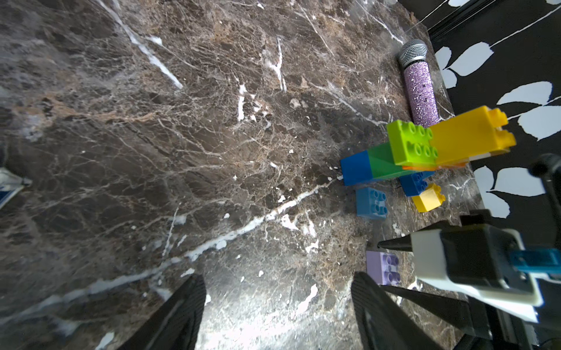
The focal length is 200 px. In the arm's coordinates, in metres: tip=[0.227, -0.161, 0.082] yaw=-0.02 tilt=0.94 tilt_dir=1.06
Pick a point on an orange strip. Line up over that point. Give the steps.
Orange strip: at (424, 166)
Spot straight below the gripper: (226, 265)
Offset right in the image ~ 0.133 m
Offset up in the image ~ 0.073 m
Image right, in the arm's axes = (cos(yaw), sin(yaw)) = (cos(-0.02), sin(-0.02)) = (1.000, -0.020)
Image up, in the arm's axes = (-sin(yaw), cos(yaw)) = (0.020, 1.000)
Move = offset right * image right + offset up * image up = 0.133 * (1.000, -0.020) + 0.073 * (0.020, 1.000) = (0.134, 0.070) m
Goal = tip + move = (0.227, -0.161) + (0.134, 0.070) = (0.361, -0.091) m
Length of the move = sqrt(0.134**2 + 0.070**2) = 0.151 m
Lined up already (within 0.02 m)? 0.151 >= 0.02, so no
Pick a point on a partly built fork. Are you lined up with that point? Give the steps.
Partly built fork: at (379, 167)
Spot straight below the gripper: (226, 265)
Offset right in the image ~ 0.139 m
Offset up in the image ~ 0.085 m
Image right, in the arm's axes = (cos(yaw), sin(yaw)) = (cos(-0.02), sin(-0.02)) = (1.000, -0.020)
Image up, in the arm's axes = (-sin(yaw), cos(yaw)) = (0.020, 1.000)
Move = offset right * image right + offset up * image up = 0.139 * (1.000, -0.020) + 0.085 * (0.020, 1.000) = (0.141, 0.082) m
Goal = tip + move = (0.227, -0.161) + (0.141, 0.082) = (0.368, -0.079) m
Length of the move = sqrt(0.141**2 + 0.082**2) = 0.163 m
Lined up (within 0.02 m)? 0.163 >= 0.02, so no
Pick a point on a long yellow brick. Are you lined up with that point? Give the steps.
Long yellow brick: at (467, 136)
Spot straight below the gripper: (226, 265)
Offset right in the image ~ 0.139 m
Offset up in the image ~ 0.088 m
Image right, in the arm's axes = (cos(yaw), sin(yaw)) = (cos(-0.02), sin(-0.02)) = (1.000, -0.020)
Image up, in the arm's axes = (-sin(yaw), cos(yaw)) = (0.020, 1.000)
Move = offset right * image right + offset up * image up = 0.139 * (1.000, -0.020) + 0.088 * (0.020, 1.000) = (0.141, 0.085) m
Goal = tip + move = (0.227, -0.161) + (0.141, 0.085) = (0.368, -0.076) m
Length of the move = sqrt(0.141**2 + 0.085**2) = 0.165 m
Lined up (within 0.02 m)? 0.165 >= 0.02, so no
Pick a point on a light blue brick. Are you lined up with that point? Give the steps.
Light blue brick: at (371, 202)
Spot straight below the gripper: (226, 265)
Offset right in the image ~ 0.168 m
Offset up in the image ~ 0.057 m
Image right, in the arm's axes = (cos(yaw), sin(yaw)) = (cos(-0.02), sin(-0.02)) = (1.000, -0.020)
Image up, in the arm's axes = (-sin(yaw), cos(yaw)) = (0.020, 1.000)
Move = offset right * image right + offset up * image up = 0.168 * (1.000, -0.020) + 0.057 * (0.020, 1.000) = (0.169, 0.054) m
Goal = tip + move = (0.227, -0.161) + (0.169, 0.054) = (0.396, -0.107) m
Length of the move = sqrt(0.169**2 + 0.054**2) = 0.177 m
Lined up (within 0.02 m)? 0.177 >= 0.02, so no
